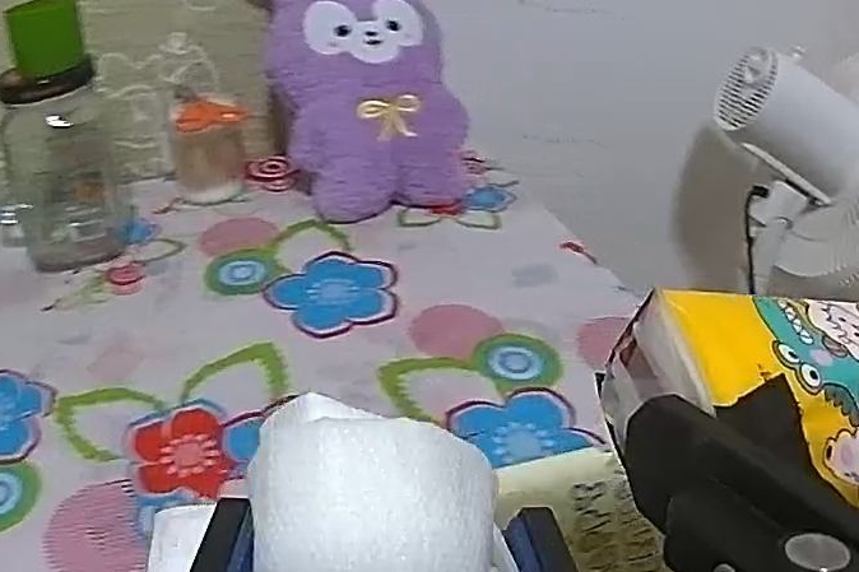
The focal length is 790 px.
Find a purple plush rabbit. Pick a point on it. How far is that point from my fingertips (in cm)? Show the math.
Where the fingertips would meet: at (376, 524), depth ~ 13.1 cm
Purple plush rabbit: at (352, 52), depth ~ 54.5 cm
Ahead = object depth - fingertip depth = 54.5 - 13.1 = 41.4 cm
Right of the fingertips ~ -1.8 cm
Down from the fingertips ~ -22.8 cm
Distance = sqrt(ahead**2 + right**2 + down**2) = sqrt(41.4**2 + (-1.8)**2 + (-22.8)**2) = 47.3 cm
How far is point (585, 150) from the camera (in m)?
0.78
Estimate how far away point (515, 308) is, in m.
0.47
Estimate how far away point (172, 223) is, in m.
0.57
